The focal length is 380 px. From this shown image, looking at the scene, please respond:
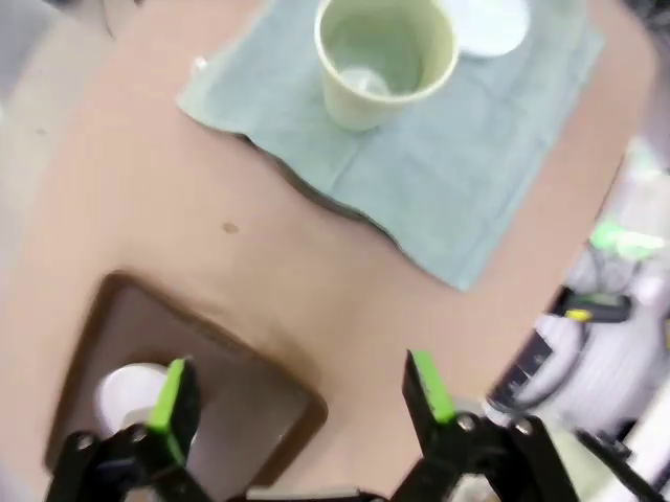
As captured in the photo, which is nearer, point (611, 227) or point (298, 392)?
point (298, 392)

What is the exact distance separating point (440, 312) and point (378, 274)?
8.3cm

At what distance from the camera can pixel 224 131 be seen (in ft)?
1.179

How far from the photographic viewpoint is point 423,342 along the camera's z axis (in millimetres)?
407

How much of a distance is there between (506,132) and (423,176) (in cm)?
10.9

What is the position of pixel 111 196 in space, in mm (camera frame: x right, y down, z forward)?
(-233, -68, 362)

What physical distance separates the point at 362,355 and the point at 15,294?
1.468 ft

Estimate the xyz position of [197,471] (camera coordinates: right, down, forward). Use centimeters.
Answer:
(-16.7, 27.4, 41.8)

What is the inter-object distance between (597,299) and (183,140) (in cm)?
65.7

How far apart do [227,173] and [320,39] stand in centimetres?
19.9

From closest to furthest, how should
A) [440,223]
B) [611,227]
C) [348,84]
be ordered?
1. [348,84]
2. [440,223]
3. [611,227]

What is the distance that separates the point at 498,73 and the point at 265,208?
11.57 inches

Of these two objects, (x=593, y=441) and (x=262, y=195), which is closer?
(x=262, y=195)

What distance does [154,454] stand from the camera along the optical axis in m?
0.090

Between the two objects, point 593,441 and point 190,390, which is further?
point 593,441

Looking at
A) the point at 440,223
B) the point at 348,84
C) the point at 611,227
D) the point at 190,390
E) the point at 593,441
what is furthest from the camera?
the point at 611,227

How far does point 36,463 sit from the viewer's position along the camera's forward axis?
0.411 metres

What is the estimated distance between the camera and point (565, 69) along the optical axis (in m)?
0.355

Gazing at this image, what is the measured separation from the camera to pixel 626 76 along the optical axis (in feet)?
1.208

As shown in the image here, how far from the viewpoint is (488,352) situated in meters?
0.414

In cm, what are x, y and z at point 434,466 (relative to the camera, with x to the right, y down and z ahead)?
(2.6, 5.0, 7.9)

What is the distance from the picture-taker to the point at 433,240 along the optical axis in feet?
1.199

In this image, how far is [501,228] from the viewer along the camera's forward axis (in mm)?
389
